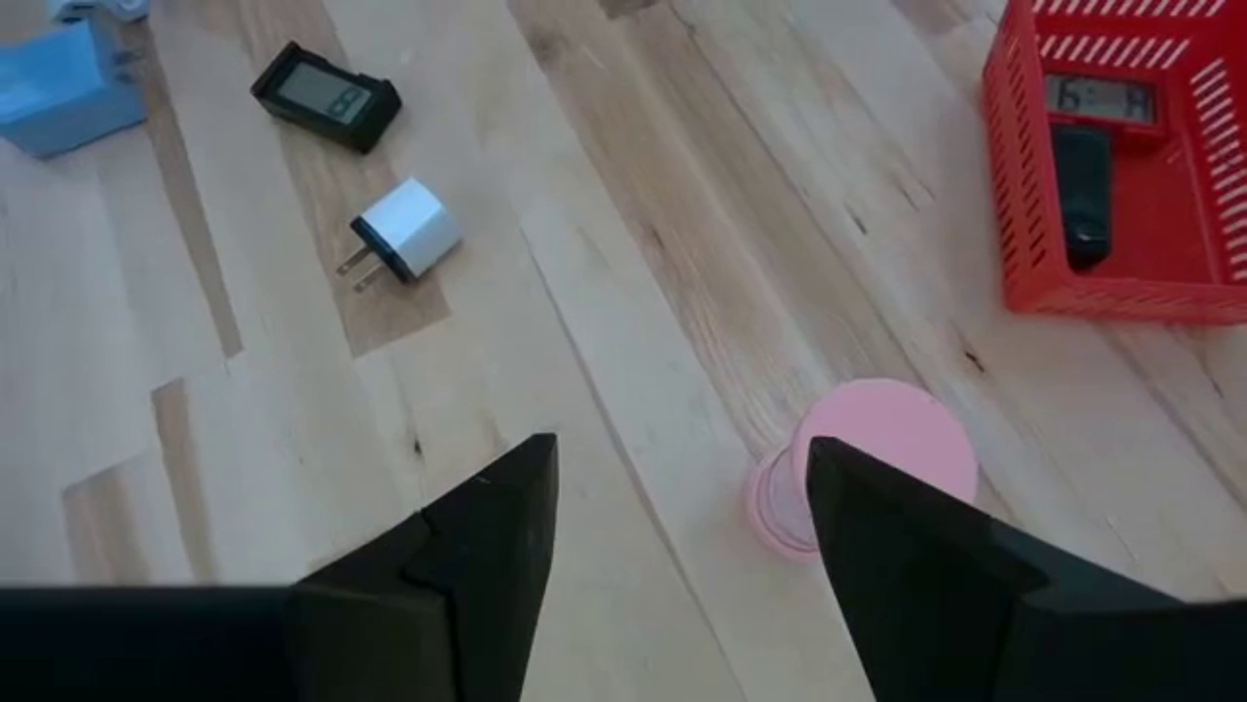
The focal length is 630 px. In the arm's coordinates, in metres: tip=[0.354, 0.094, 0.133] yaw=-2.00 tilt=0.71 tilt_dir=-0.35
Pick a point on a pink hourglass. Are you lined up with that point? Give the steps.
Pink hourglass: pixel (901, 426)
Going straight down, the gripper lands at: (676, 527)
Error right in the picture ≈ 0.054 m
Error up in the picture ≈ 0.017 m
Picture right, in the arm's axes = (cos(yaw), sin(yaw)) = (cos(-2.00), sin(-2.00)) = (-0.416, -0.909)
Picture up, in the arm's axes = (-sin(yaw), cos(yaw)) = (0.909, -0.416)
Move = error right * picture right + error up * picture up = 0.054 * (-0.416, -0.909) + 0.017 * (0.909, -0.416) = (-0.007, -0.056) m
New position = tip + move = (0.354, 0.094) + (-0.007, -0.056) = (0.347, 0.038) m
Distance to move = sqrt((-0.007)^2 + (-0.056)^2) = 0.056 m
Lined up (within 0.02 m)? 0.056 >= 0.02, so no
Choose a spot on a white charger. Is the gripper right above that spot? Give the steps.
White charger: pixel (400, 233)
Going straight down, the gripper lands at: (676, 527)
Error right in the picture ≈ -0.111 m
Error up in the picture ≈ 0.114 m
Picture right, in the arm's axes = (cos(yaw), sin(yaw)) = (cos(-2.00), sin(-2.00)) = (-0.416, -0.909)
Picture up, in the arm's axes = (-sin(yaw), cos(yaw)) = (0.909, -0.416)
Move = error right * picture right + error up * picture up = -0.111 * (-0.416, -0.909) + 0.114 * (0.909, -0.416) = (0.150, 0.053) m
New position = tip + move = (0.354, 0.094) + (0.150, 0.053) = (0.504, 0.147) m
Distance to move = sqrt(0.150^2 + 0.053^2) = 0.159 m
Lined up (within 0.02 m)? 0.159 >= 0.02, so no
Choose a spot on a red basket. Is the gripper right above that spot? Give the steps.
Red basket: pixel (1150, 166)
Going straight down, the gripper lands at: (676, 527)
Error right in the picture ≈ 0.216 m
Error up in the picture ≈ 0.156 m
Picture right, in the arm's axes = (cos(yaw), sin(yaw)) = (cos(-2.00), sin(-2.00)) = (-0.416, -0.909)
Picture up, in the arm's axes = (-sin(yaw), cos(yaw)) = (0.909, -0.416)
Move = error right * picture right + error up * picture up = 0.216 * (-0.416, -0.909) + 0.156 * (0.909, -0.416) = (0.052, -0.261) m
New position = tip + move = (0.354, 0.094) + (0.052, -0.261) = (0.406, -0.167) m
Distance to move = sqrt(0.052^2 + (-0.261)^2) = 0.266 m
Lined up (within 0.02 m)? 0.266 >= 0.02, so no
